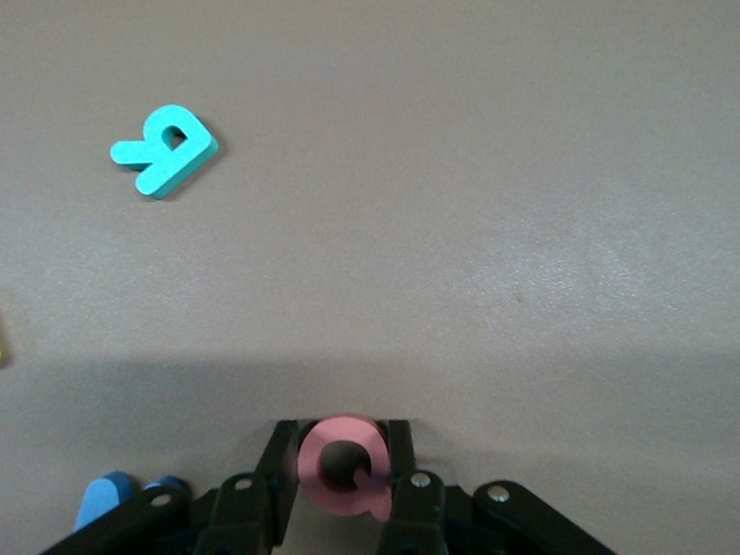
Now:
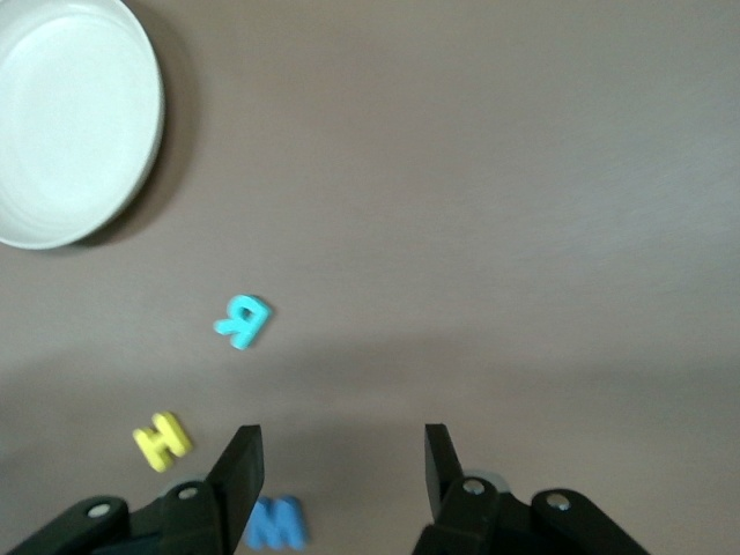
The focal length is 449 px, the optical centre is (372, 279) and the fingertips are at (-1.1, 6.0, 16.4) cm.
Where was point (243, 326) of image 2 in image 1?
[164, 158]
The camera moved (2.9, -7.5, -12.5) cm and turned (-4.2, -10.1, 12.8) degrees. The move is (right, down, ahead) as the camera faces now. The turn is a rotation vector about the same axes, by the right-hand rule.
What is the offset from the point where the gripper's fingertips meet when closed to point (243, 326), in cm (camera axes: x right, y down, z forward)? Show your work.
Match in image 1: (164, 158)
Lens distortion: small
Without the rotation = (164, 158) rotated by (4.2, 10.1, -12.8) degrees = (227, 170)
Disparity in y = 170 - 326 = -156 px
Pixels from centre = 170 - 279 = -109 px
Depth = (focal length · move down - pixels from centre · move ahead) / disparity = (449 · (-7.5) - (-109) · (-12.5)) / (-156) = (-3367.5 - 1362.5) / (-156) = -4730 / (-156) = 30.3 cm
Right of the camera = (x - centre x) · depth / focal length = (243 - 372) · 30.3 / 449 = -8.7 cm
Down from the camera = (y - centre y) · depth / focal length = (326 - 279) · 30.3 / 449 = 3.2 cm
Offset = (right, down, depth) - fingertips = (-8.7, 3.2, 30.3) - (-1.1, 6.0, 16.4) = (-7.6, -2.8, 13.9) cm
Between the fingers? no
